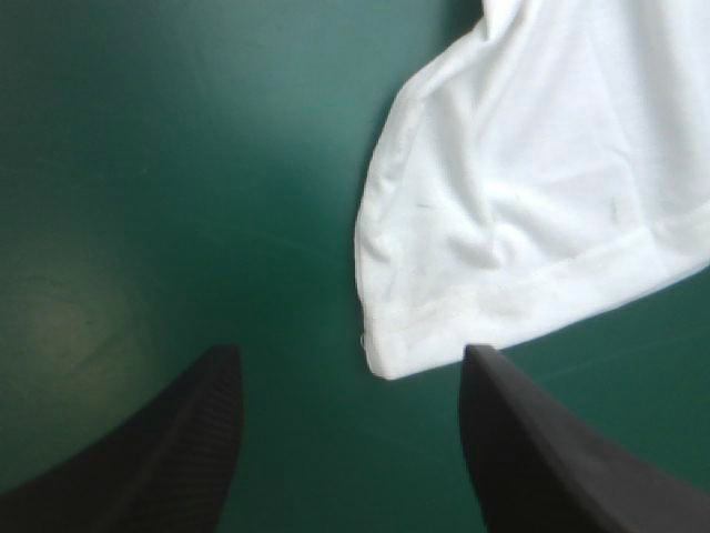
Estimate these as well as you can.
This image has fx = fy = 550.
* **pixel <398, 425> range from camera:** 21.3 cm.
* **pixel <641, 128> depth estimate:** 20.5 cm.
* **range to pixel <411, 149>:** 19.7 cm.
